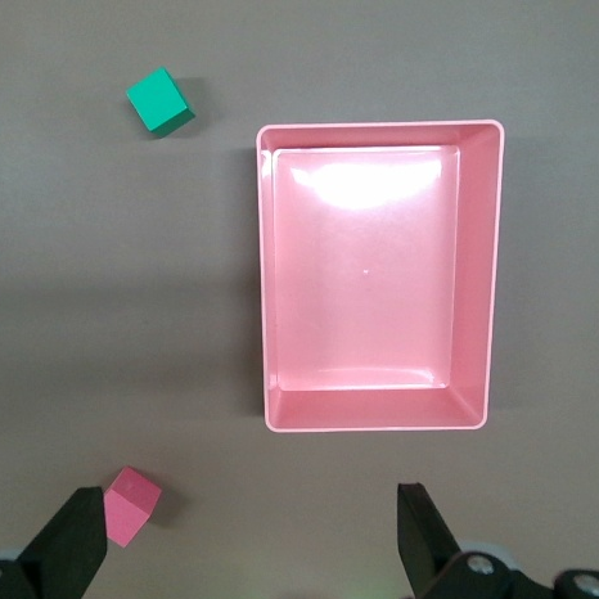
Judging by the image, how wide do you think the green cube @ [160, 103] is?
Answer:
~48 millimetres
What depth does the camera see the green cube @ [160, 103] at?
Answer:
~524 millimetres
